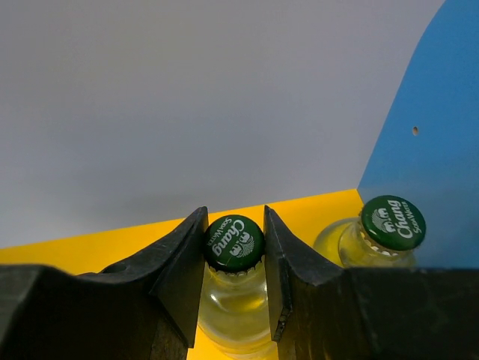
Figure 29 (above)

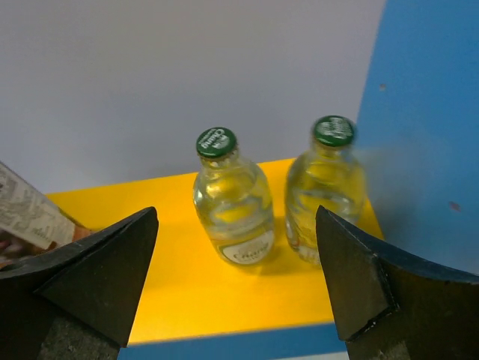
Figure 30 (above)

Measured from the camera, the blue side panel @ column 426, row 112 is 19.9 cm away.
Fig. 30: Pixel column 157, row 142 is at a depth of 53.6 cm.
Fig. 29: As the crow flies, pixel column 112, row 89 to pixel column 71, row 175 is 9.9 cm.
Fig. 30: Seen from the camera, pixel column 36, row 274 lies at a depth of 6.7 cm.
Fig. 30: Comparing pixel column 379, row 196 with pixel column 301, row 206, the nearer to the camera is pixel column 301, row 206.
